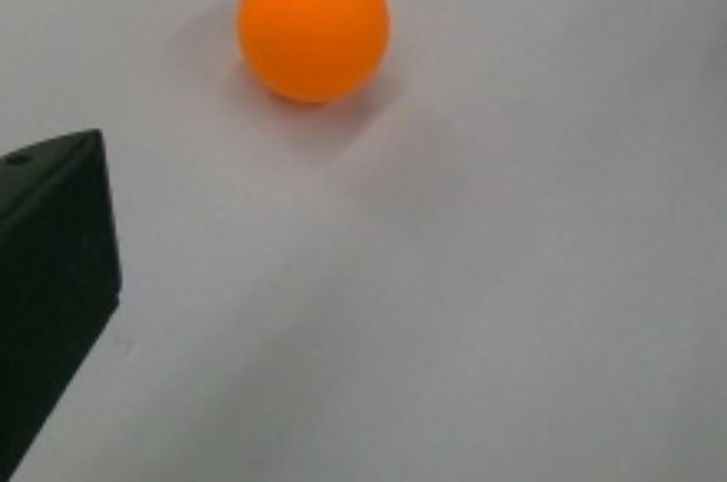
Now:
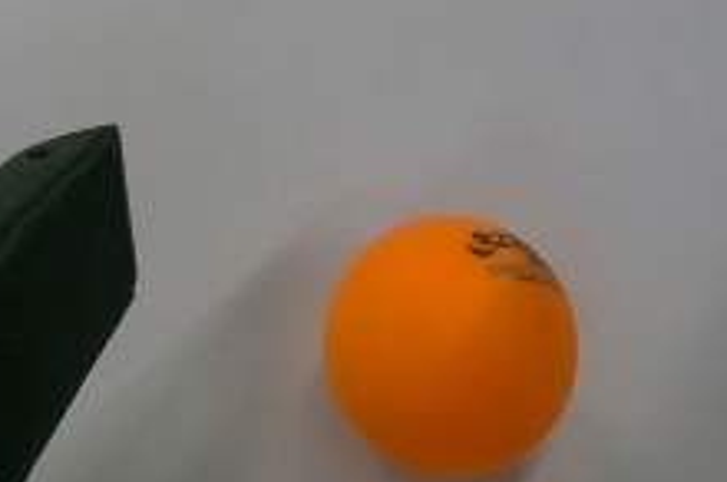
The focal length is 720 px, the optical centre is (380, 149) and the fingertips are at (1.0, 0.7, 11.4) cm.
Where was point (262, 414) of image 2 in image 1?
[201, 89]
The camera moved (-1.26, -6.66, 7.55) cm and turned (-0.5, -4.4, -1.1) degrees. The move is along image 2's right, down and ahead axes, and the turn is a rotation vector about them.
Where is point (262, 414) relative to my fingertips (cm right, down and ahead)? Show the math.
In image 1: (201, 89)
Lens distortion: small
With the camera's turn undone = (201, 89) rotated by (0.5, 4.4, 1.1) degrees = (260, 81)
Parallax in y = 81 − 414 = -333 px
Pixels from centre = 81 − 149 = -68 px
Depth = (focal length × move down − pixels from centre × move ahead) ÷ parallax = (720 × (-6.66) − (-68) × 7.55) ÷ (-333) = (-4795.2 − (-513.4)) ÷ (-333) = -4281.8 ÷ (-333) = 12.9 cm
Right of the camera = (x − centre x) × depth ÷ focal length = (262 − 380) × 12.9 ÷ 720 = -2.1 cm
Down from the camera = (y − centre y) × depth ÷ focal length = (414 − 149) × 12.9 ÷ 720 = 4.7 cm
From the fingertips = (right, down, depth) − fingertips = (-2.1, 4.7, 12.9) − (1.0, 0.7, 11.4) = (-3.1, 4.0, 1.5) cm
Between the fingers? no
